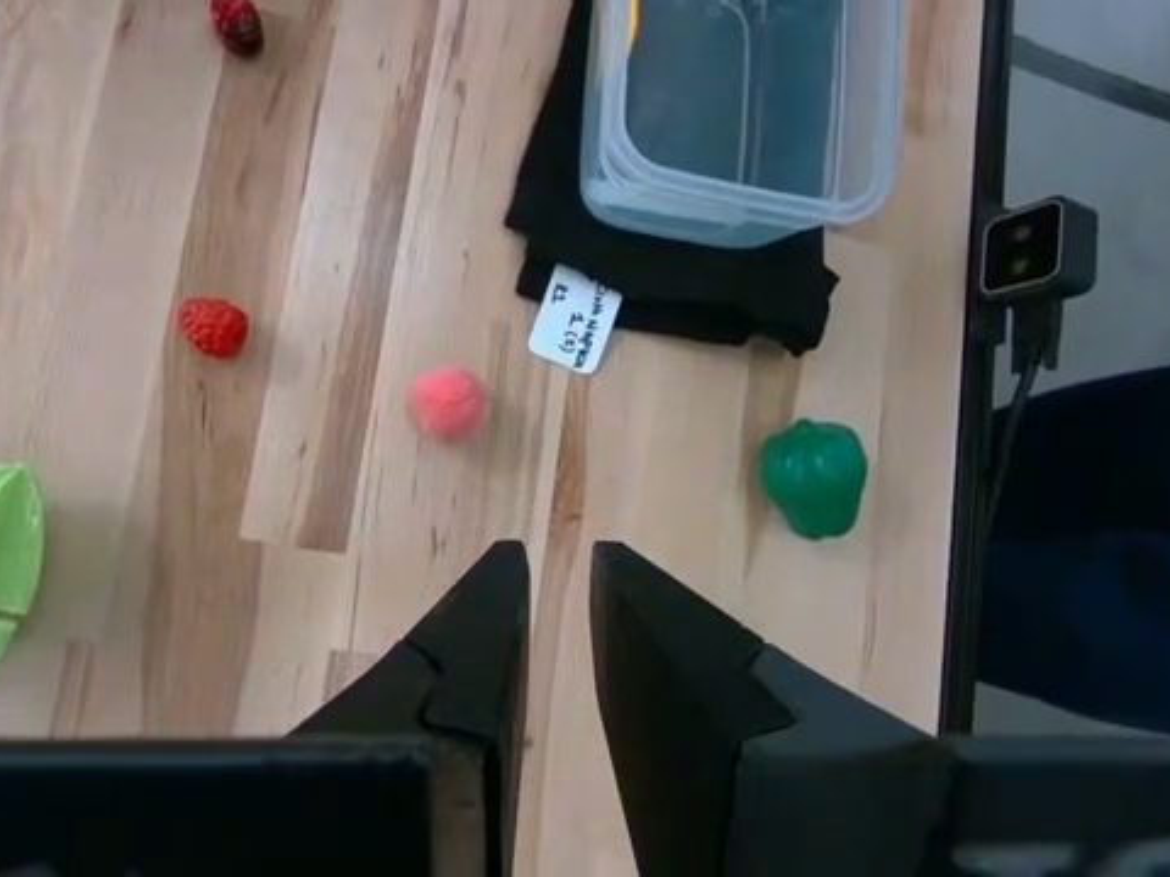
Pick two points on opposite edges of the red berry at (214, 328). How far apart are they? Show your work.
True size ≈ 2.7 cm
Edge pixels: (179, 328), (247, 328)
Size in pixels = 247 - 179 = 68 px
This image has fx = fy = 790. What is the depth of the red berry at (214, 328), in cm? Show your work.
Depth = focal length × true size / size in pixels = 790 × 2.7 / 68 = 31.4 cm
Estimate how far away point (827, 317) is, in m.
0.38
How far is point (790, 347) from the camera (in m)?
0.39
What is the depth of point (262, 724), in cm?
32.1
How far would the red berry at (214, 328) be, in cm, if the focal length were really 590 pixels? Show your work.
Depth = focal length × true size / size in pixels = 590 × 2.7 / 68 = 23.4 cm
